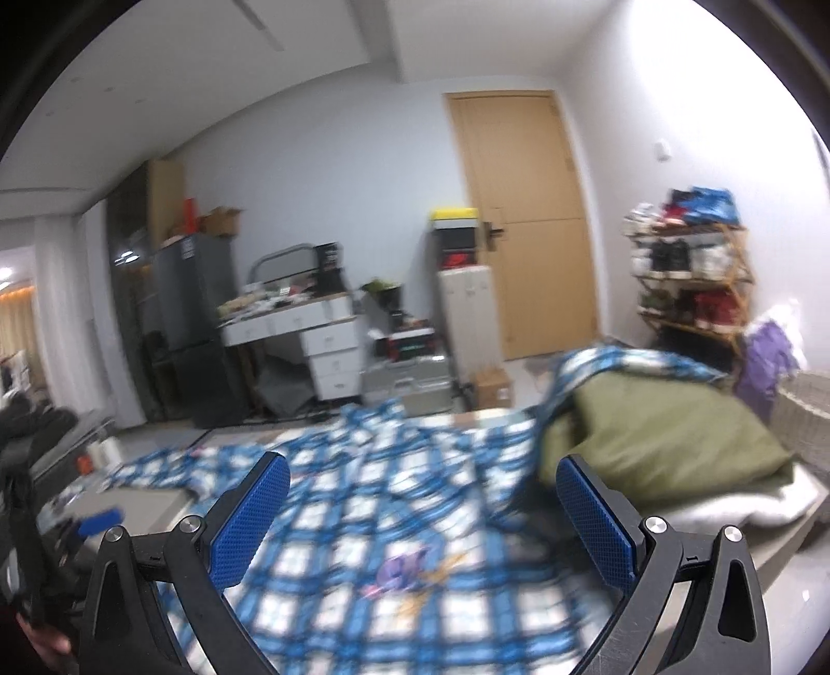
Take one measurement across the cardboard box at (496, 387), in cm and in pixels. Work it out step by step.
True size: about 18.9 cm
Edges: (474, 389), (512, 387)
Apparent size = sqrt((512 - 474)^2 + (389 - 387)^2) = 38 px
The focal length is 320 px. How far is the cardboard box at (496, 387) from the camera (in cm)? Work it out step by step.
Distance = focal length * true size / apparent size = 320 * 18.9 / 38 = 159.2 cm
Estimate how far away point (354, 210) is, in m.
1.96
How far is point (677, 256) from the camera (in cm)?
90.8
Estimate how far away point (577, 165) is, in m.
1.77
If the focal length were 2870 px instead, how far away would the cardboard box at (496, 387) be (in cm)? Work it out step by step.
Distance = focal length * true size / apparent size = 2870 * 18.9 / 38 = 1427.4 cm
